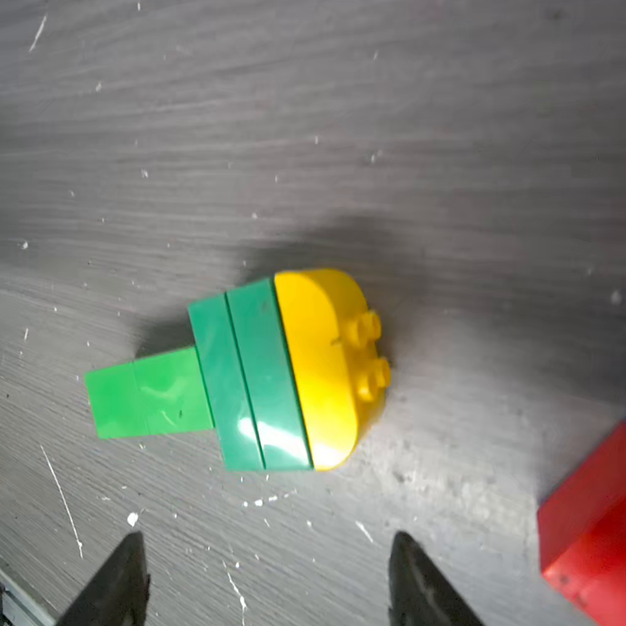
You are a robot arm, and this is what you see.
(1) I want to know the distance between the gripper fingertips and the long green lego brick located at (206, 313). Answer in a sentence.
Solution: Measured from the fingertips, the long green lego brick located at (206, 313) is 0.080 m away.
(2) how far left or right do the fingers have to go to be in line with the yellow dome-shaped studded plastic brick located at (329, 320)
Answer in a sentence.
Solution: The left/right gap between the gripper fingers and the yellow dome-shaped studded plastic brick located at (329, 320) measures 0.016 m right.
(3) Where is the yellow dome-shaped studded plastic brick located at (329, 320) vertically relative to where my hand is pointing, in the wrist camera image? Answer in a sentence.
Solution: In the end effector's frame, the yellow dome-shaped studded plastic brick located at (329, 320)'s up/down displacement from the approach line is 0.029 m up.
(4) Along the gripper's forward direction, how far do the fingertips have left to the yellow dome-shaped studded plastic brick located at (329, 320)? Answer in a sentence.
Solution: The approach depth from the fingertips to the yellow dome-shaped studded plastic brick located at (329, 320) is about 0.052 m.
